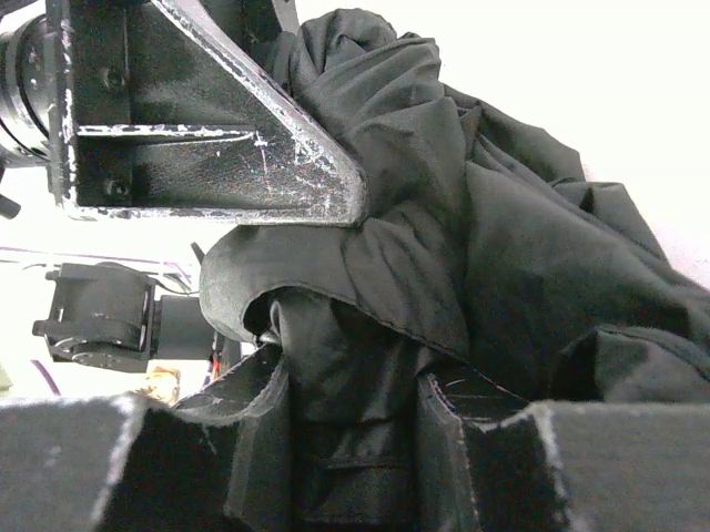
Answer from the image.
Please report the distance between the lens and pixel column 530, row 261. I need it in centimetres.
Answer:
about 11.4 cm
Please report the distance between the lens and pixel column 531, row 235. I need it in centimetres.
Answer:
about 11.5 cm
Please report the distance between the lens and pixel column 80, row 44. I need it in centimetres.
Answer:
about 11.5 cm
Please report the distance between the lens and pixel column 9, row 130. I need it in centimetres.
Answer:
about 16.9 cm
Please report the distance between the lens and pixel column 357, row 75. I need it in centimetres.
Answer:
about 12.2 cm
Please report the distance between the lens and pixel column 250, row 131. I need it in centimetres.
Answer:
about 11.2 cm
